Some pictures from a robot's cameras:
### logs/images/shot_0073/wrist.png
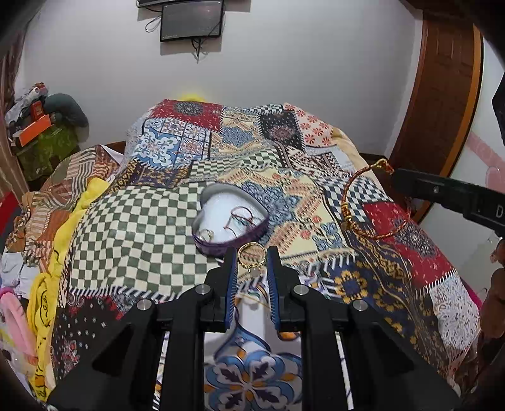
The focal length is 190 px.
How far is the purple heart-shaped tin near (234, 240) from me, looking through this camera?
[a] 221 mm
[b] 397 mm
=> a
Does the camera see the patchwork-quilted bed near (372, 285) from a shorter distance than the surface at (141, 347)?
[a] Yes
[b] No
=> b
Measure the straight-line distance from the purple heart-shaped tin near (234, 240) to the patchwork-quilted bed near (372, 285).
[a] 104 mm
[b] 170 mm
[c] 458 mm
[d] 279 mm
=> b
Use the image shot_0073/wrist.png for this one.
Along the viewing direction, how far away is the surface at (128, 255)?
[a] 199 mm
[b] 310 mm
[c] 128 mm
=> a
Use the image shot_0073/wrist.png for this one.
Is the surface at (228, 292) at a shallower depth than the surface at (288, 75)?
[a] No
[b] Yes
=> b
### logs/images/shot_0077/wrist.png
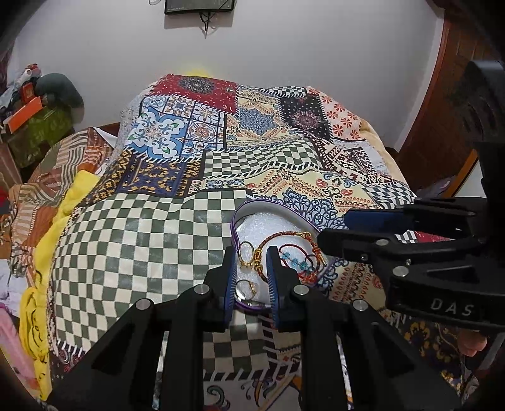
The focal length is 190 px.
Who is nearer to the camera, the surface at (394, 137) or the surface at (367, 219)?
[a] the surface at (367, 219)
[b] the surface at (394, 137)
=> a
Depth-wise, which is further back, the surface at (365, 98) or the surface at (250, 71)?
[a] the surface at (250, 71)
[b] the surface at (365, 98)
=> b
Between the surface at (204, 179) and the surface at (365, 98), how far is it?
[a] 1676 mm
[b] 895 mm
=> a
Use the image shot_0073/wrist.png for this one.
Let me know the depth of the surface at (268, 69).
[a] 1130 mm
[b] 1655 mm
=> a
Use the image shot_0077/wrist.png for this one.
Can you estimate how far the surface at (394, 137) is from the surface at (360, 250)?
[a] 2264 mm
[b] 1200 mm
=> a
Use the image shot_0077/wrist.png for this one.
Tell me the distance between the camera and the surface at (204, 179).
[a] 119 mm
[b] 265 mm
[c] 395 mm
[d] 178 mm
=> b
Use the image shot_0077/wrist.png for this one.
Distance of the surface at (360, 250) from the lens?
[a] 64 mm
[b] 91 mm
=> b
